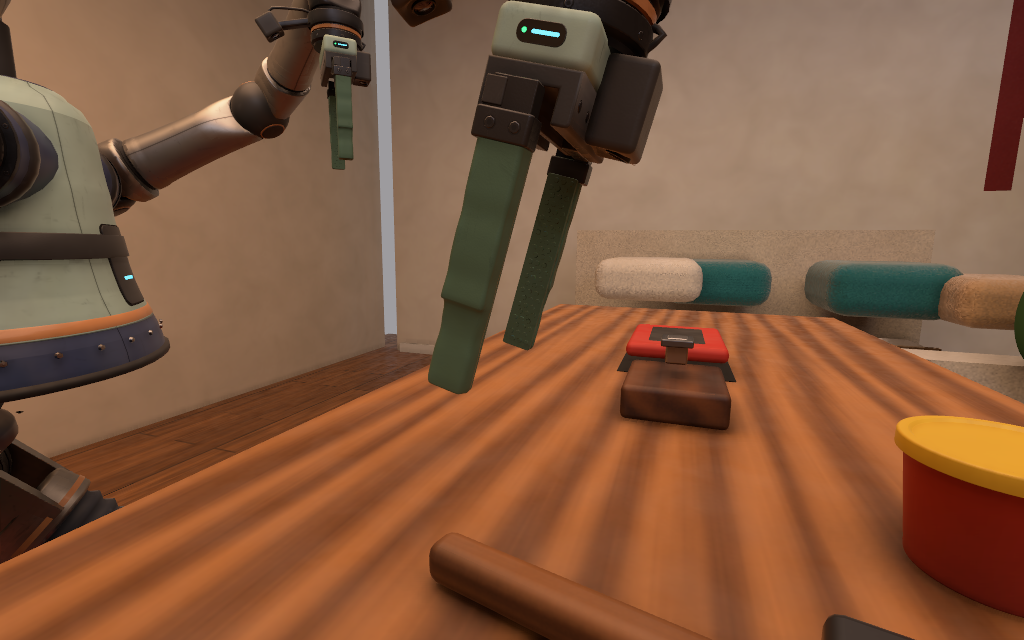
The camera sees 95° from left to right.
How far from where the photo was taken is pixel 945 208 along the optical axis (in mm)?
2861

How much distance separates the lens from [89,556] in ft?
0.833

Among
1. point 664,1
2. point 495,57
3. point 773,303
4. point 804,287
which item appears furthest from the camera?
point 773,303

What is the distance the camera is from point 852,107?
294.2 cm

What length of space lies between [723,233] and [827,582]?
265.3 cm

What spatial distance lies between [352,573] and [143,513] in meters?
0.157

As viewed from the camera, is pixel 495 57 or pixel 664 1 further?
pixel 664 1

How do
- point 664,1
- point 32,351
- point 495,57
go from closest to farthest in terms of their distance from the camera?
point 495,57 → point 664,1 → point 32,351

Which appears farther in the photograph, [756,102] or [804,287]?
[756,102]

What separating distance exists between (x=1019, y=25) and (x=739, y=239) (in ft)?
6.543

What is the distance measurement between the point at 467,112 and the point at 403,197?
2.913 feet

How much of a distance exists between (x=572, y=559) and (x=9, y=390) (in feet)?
1.805

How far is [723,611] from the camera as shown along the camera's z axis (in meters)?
0.220

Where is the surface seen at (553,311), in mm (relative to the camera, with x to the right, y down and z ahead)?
(109, -22, 1239)

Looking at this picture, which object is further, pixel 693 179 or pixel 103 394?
pixel 693 179

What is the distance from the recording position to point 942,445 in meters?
0.242

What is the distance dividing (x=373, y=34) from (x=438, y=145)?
3.799 feet

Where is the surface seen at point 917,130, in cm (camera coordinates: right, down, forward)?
(245.2, -114.6, 285.2)

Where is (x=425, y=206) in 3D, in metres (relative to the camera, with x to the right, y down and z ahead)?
(-0.736, -0.965, 4.013)

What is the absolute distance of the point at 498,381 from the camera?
591 mm

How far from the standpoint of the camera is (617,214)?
350.1 cm

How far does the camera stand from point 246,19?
9.437ft

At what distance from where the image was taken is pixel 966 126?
2775 millimetres
